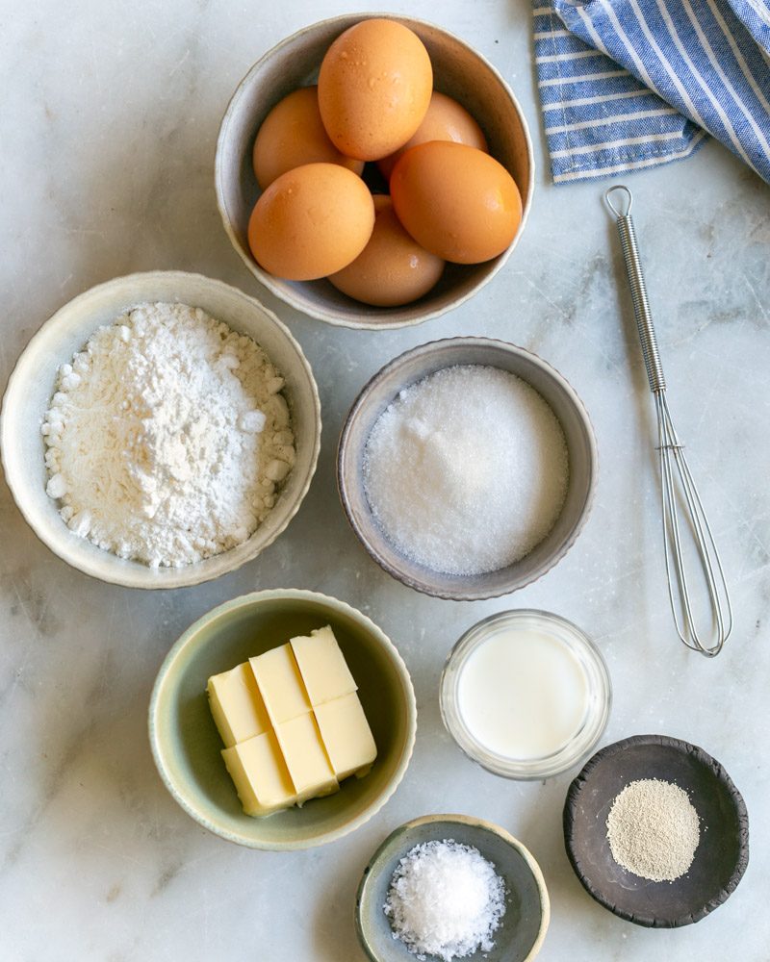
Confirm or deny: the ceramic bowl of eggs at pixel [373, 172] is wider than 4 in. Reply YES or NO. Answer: YES
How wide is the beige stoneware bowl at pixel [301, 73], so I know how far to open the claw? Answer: Probably around 4.9 in.
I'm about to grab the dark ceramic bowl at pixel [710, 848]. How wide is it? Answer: The dark ceramic bowl at pixel [710, 848]: about 3.0 in.
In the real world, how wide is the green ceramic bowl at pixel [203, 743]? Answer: 4.3 in
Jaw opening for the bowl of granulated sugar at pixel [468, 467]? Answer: About 4.2 in across.
